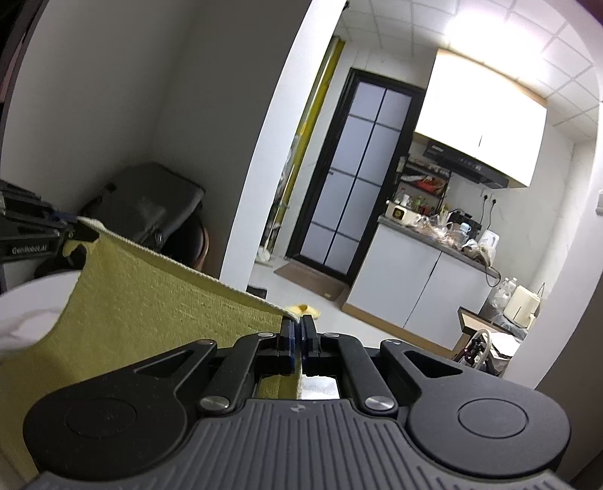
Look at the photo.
[INFO] the spot at [71, 174] depth: 0.67 meters
[INFO] the spot at [370, 54] depth: 2.07 meters
[INFO] the spot at [351, 172] depth: 2.42 meters
[INFO] the spot at [318, 254] depth: 2.71 meters
[INFO] the spot at [187, 134] depth: 0.87 meters
[INFO] the spot at [343, 319] depth: 2.06 meters
[INFO] true distance the spot at [370, 54] to the spot at [187, 134]: 2.16 meters
